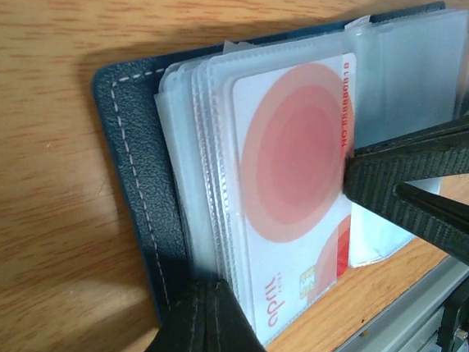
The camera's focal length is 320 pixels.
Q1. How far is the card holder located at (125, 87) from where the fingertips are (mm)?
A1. 63 millimetres

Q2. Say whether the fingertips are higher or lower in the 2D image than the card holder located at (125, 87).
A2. lower

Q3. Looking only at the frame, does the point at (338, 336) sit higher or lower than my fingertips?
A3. lower

